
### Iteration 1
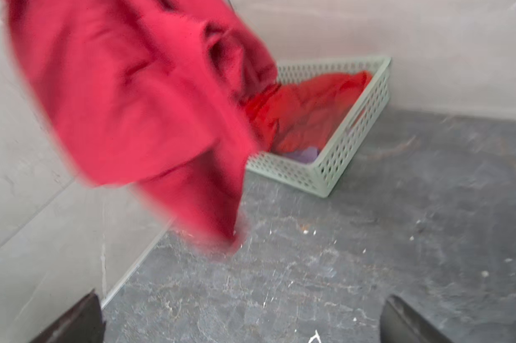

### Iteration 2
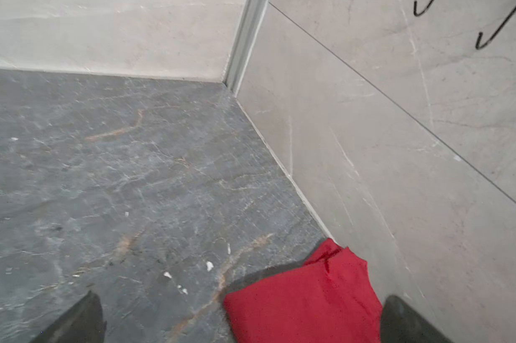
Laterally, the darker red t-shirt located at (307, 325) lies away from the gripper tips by 2.8in to the right.
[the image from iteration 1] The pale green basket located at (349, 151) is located 15.9in from the end effector's fingertips.
